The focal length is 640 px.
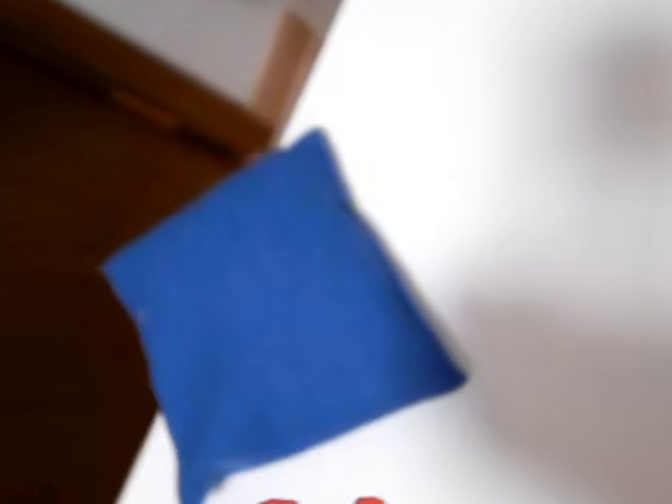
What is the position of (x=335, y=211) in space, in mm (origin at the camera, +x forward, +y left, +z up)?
(197, 0, 13)

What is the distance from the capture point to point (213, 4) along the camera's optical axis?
2.402 feet

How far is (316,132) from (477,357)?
86 mm

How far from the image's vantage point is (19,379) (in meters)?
0.514

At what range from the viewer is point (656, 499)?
15.4cm

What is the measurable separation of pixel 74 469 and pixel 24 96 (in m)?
0.345

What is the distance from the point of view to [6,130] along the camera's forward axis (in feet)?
1.880

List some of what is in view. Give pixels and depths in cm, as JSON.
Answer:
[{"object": "royal-blue bag", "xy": [272, 316], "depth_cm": 20.0}]

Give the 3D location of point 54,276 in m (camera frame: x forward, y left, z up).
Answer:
(0.573, 0.253, -0.022)

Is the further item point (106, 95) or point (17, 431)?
point (106, 95)

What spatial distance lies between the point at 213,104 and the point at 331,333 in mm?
659

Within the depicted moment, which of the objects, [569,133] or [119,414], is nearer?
[569,133]

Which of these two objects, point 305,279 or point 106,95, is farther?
point 106,95

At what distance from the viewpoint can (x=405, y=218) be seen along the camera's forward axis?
0.628 feet

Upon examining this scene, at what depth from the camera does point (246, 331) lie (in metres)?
0.204

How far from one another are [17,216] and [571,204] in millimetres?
518

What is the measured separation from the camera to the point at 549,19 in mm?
178

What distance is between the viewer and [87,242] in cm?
61.6
